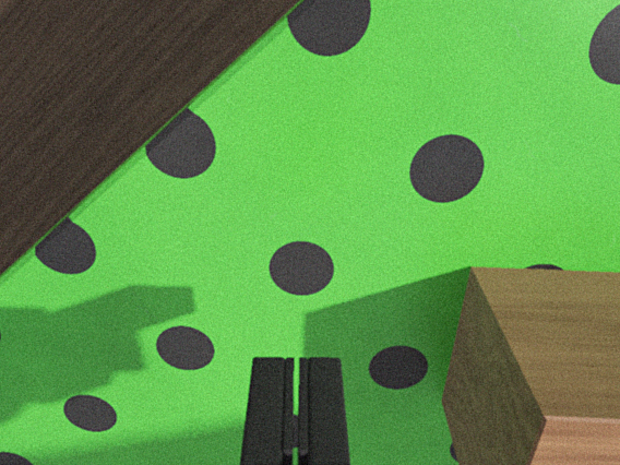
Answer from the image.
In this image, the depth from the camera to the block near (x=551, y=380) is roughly 12.6 cm.
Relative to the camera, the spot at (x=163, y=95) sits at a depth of 108.7 cm.
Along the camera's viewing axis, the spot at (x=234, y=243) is 16.9 cm out.
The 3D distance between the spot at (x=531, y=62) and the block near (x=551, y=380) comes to 8.5 cm.
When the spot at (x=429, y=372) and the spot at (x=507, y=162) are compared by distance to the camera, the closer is the spot at (x=507, y=162).
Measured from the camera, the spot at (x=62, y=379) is 20.1 cm away.
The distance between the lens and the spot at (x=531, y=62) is 13.9 cm.
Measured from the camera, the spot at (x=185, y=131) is 15.0 cm away.
